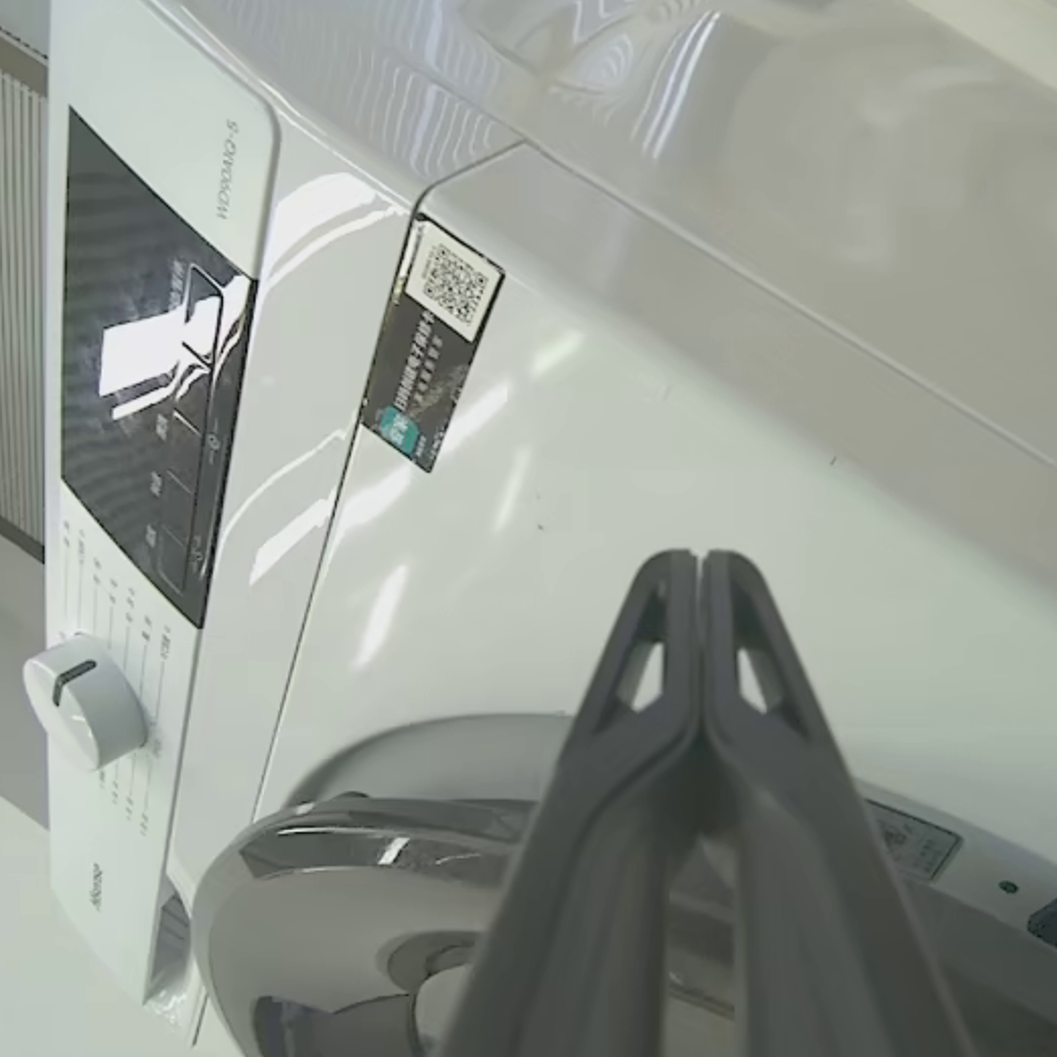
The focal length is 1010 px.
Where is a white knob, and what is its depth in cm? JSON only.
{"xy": [78, 688], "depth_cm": 37.8}
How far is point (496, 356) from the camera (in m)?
0.231
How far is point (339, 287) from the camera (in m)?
0.244
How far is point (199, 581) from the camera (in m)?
0.329
